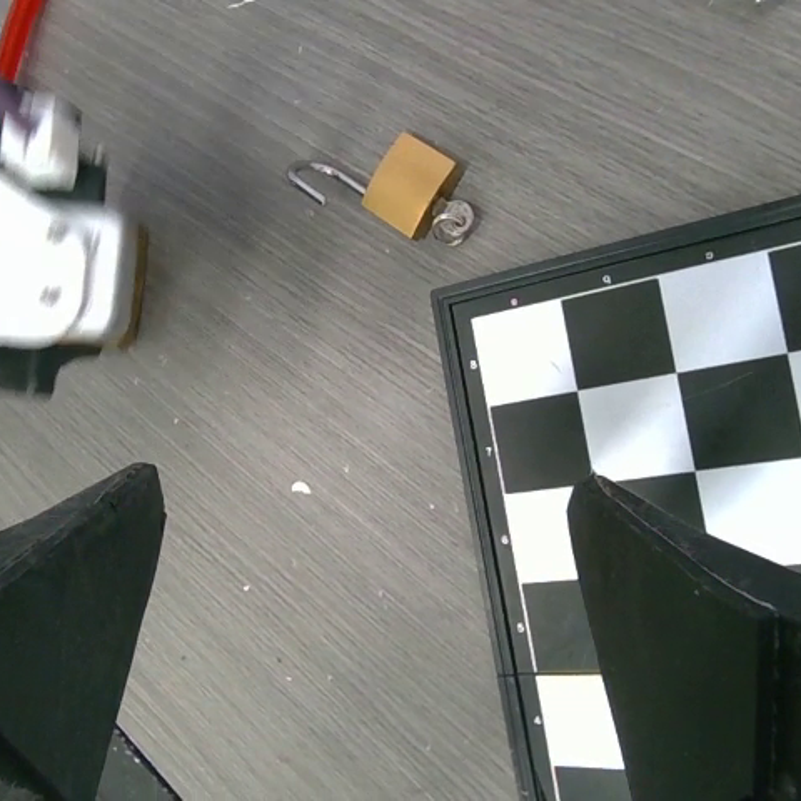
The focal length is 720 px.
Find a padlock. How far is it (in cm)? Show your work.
Position in the image: (408, 191)
Endpoints: (374, 214), (405, 133)
Span in the image = √((405 - 374)² + (214 - 133)²) = 87 px
Actual span ≈ 3.7 cm
Depth = focal length · actual span / span in the image = 720 · 3.7 / 87 = 30.6 cm
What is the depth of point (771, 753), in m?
0.074
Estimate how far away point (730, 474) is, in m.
0.251
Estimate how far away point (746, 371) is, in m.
0.247
